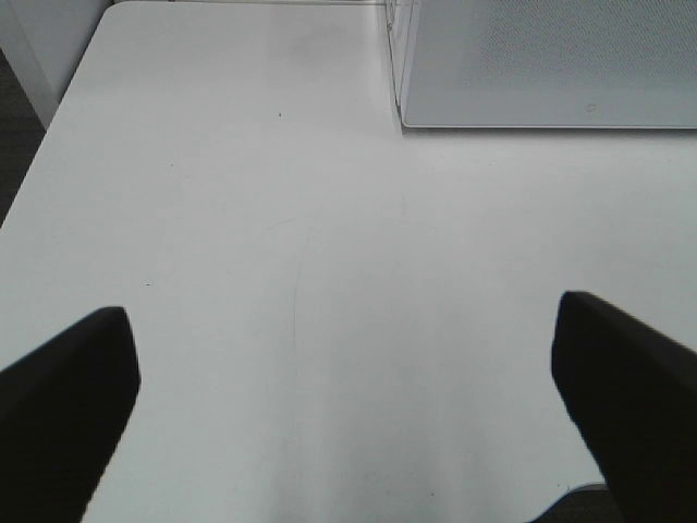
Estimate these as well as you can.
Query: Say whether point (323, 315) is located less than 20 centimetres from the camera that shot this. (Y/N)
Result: N.
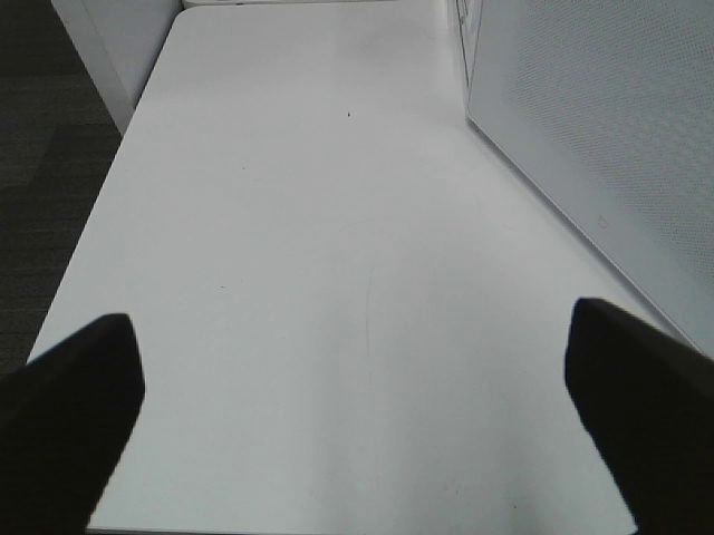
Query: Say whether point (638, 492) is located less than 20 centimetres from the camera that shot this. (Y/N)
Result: Y.
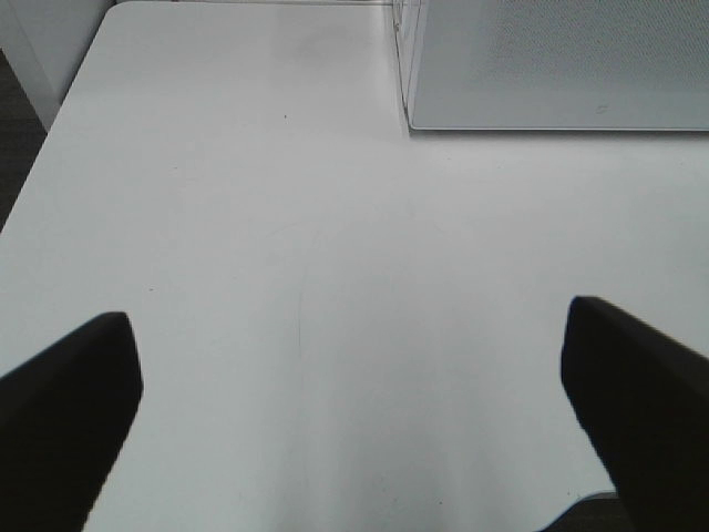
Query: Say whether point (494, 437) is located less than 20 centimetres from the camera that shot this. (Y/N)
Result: N.
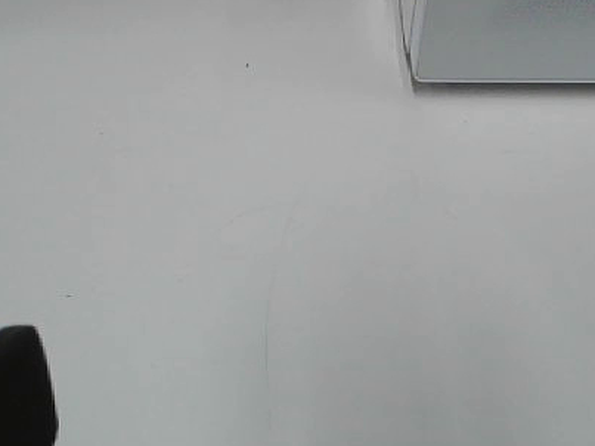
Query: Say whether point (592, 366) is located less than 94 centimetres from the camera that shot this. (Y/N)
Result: Y.
